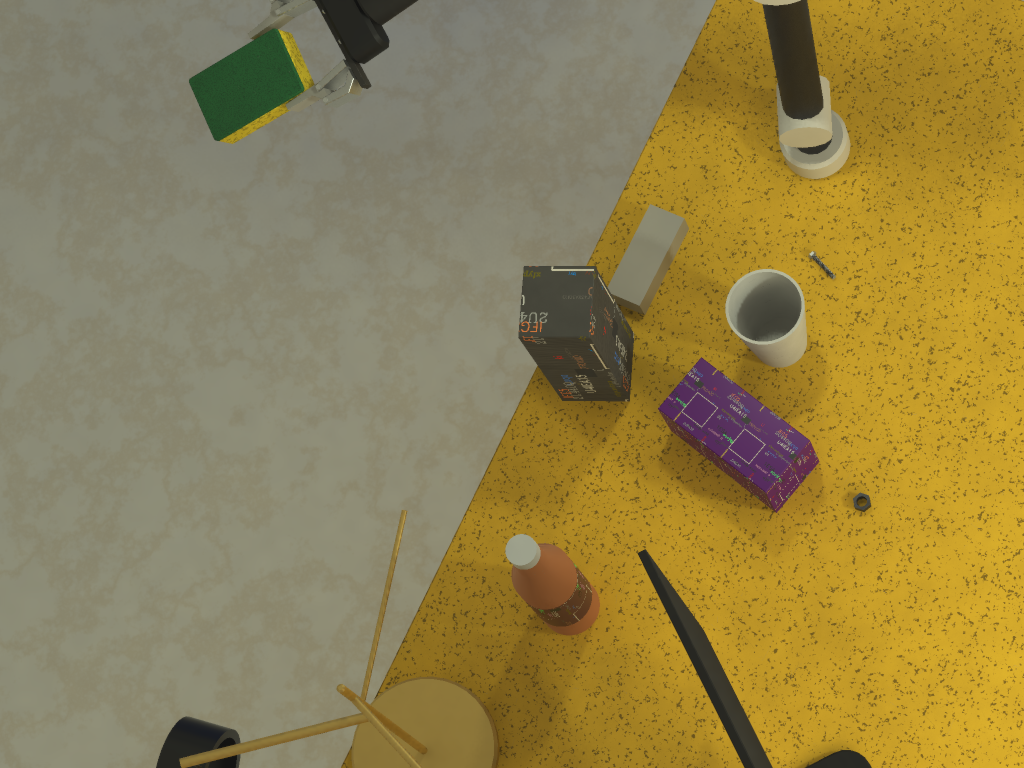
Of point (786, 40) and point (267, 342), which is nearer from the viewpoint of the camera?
point (786, 40)

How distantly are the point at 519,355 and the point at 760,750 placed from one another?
120.3 centimetres

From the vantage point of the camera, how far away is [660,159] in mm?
3163

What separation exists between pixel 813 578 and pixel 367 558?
0.996m

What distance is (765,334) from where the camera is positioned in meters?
3.076

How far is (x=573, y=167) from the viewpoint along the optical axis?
3.964 m

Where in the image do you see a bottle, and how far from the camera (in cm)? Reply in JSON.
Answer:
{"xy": [552, 585], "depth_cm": 288.5}

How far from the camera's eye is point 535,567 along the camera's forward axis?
2.842 meters

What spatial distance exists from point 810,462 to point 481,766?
443 millimetres

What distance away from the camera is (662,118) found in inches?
125.04

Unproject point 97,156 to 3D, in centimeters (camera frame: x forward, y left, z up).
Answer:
(412.2, 56.3, 30.9)

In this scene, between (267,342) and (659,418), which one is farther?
(267,342)

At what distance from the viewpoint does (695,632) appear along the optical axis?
8.916ft

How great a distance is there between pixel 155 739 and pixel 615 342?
1.121 metres

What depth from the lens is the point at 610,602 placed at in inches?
119.38

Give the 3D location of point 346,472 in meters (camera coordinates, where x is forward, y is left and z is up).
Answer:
(3.906, 0.213, -0.114)

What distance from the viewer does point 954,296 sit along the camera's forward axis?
10.002ft
